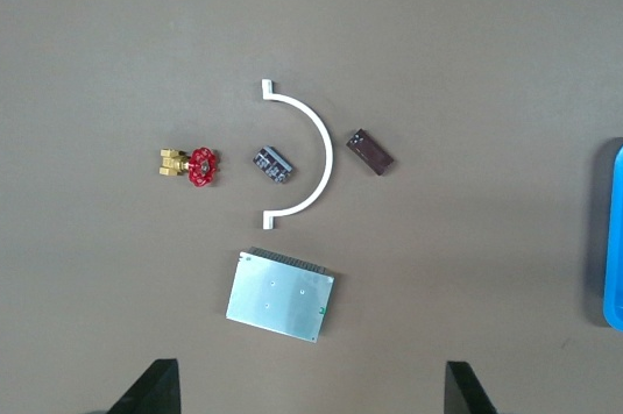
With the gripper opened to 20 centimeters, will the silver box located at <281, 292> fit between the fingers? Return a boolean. true
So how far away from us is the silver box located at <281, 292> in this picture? 61.3 centimeters
